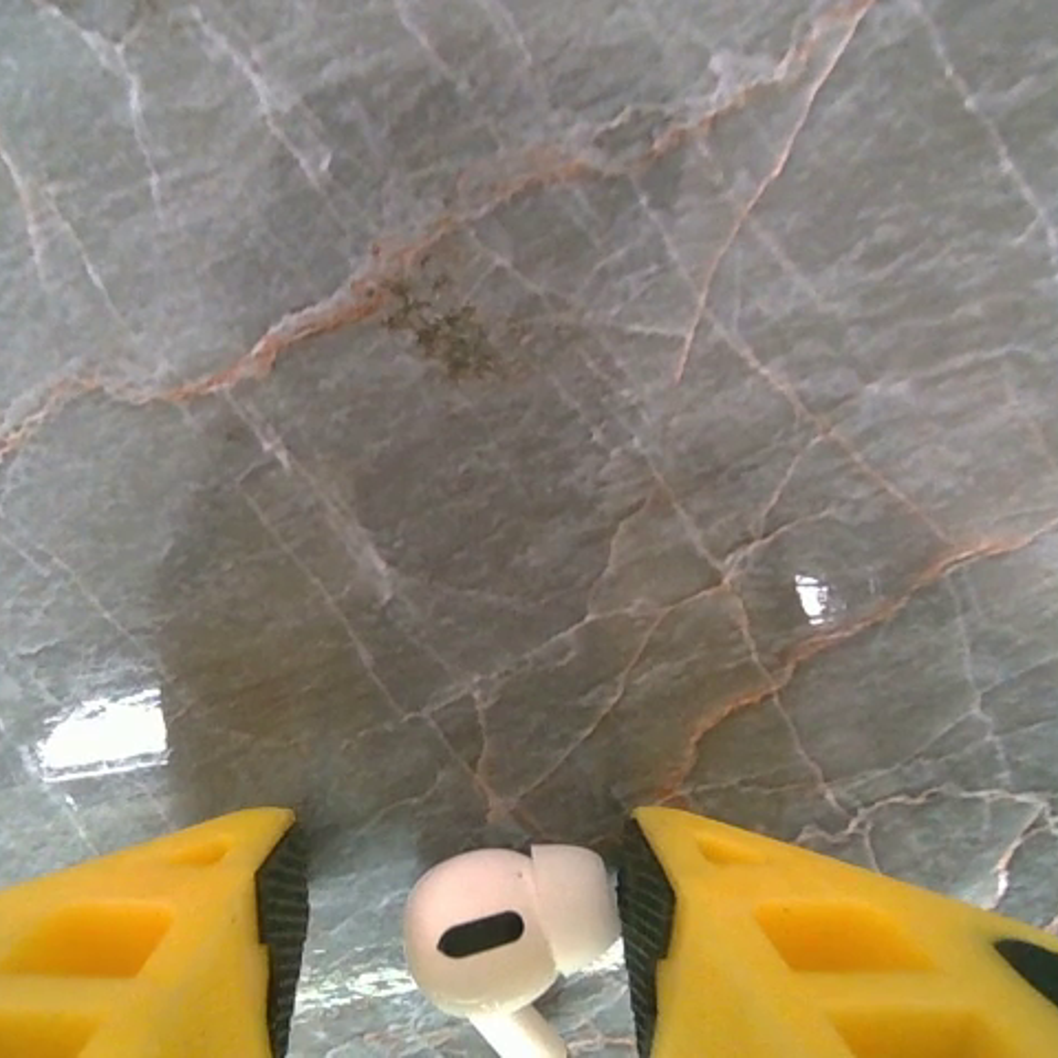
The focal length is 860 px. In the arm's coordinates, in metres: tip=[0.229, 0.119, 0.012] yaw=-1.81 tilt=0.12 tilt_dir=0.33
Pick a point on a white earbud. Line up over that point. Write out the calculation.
White earbud: at (508, 926)
Going straight down, the gripper lands at: (464, 845)
Error right in the picture ≈ 0.006 m
Error up in the picture ≈ -0.002 m
Picture right, in the arm's axes = (cos(yaw), sin(yaw)) = (cos(-1.81), sin(-1.81)) = (-0.237, -0.972)
Picture up, in the arm's axes = (-sin(yaw), cos(yaw)) = (0.972, -0.237)
Move = error right × picture right + error up × picture up = 0.006 × (-0.237, -0.972) + (-0.002) × (0.972, -0.237) = (-0.003, -0.005) m
New position = tip + move = (0.229, 0.119) + (-0.003, -0.005) = (0.226, 0.114) m
Distance to move = √((-0.003)² + (-0.005)²) = 0.006 m
Already lined up (within 0.02 m)? 0.006 < 0.02, so yes
